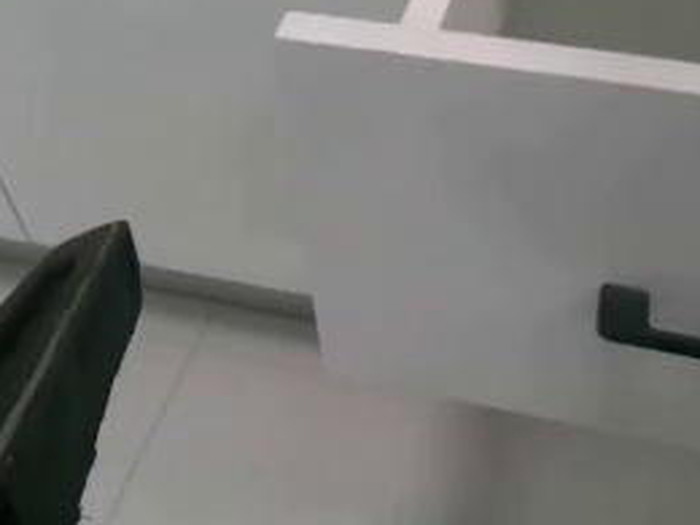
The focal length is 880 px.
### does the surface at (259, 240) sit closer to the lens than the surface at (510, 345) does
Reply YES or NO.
NO

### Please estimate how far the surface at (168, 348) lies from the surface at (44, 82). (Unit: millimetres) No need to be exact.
My estimate is 308 mm.

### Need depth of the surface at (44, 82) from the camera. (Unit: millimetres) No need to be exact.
679 mm from the camera.

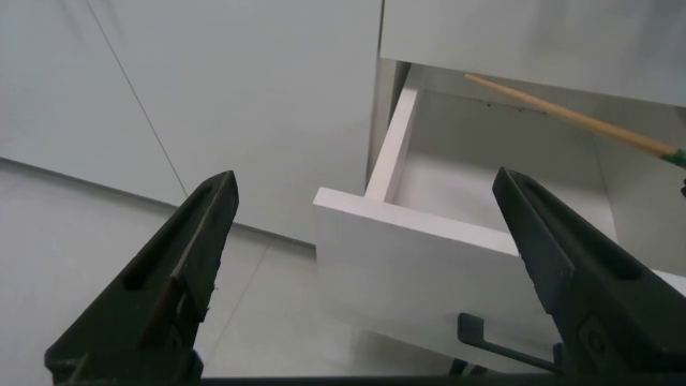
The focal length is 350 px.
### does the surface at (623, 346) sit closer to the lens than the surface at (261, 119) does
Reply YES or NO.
YES

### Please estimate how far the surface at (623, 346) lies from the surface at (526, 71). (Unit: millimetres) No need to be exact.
My estimate is 342 mm.

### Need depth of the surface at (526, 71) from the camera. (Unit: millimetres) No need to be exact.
346 mm from the camera.

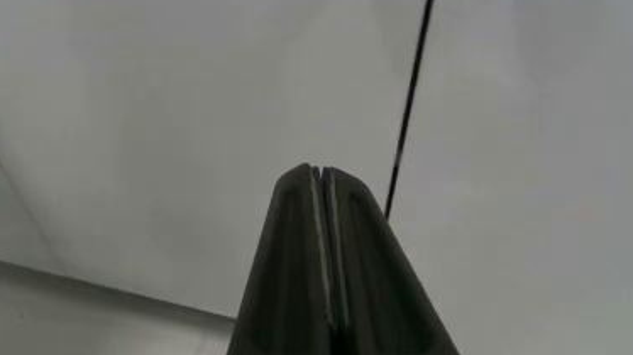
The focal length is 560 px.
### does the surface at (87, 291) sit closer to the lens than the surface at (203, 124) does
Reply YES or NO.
NO

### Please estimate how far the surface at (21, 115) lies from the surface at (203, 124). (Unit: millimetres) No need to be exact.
My estimate is 183 mm.

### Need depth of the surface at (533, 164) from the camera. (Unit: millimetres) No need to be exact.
389 mm from the camera.

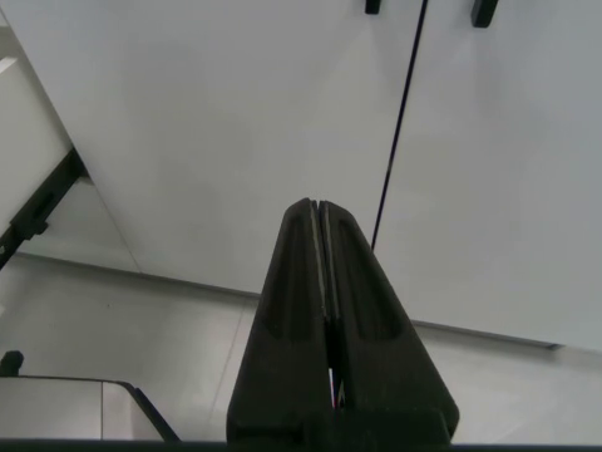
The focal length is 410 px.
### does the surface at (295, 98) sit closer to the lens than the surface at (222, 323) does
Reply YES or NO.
YES

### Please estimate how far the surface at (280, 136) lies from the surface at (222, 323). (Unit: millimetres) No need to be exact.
My estimate is 456 mm.

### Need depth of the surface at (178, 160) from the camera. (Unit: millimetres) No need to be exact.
497 mm from the camera.

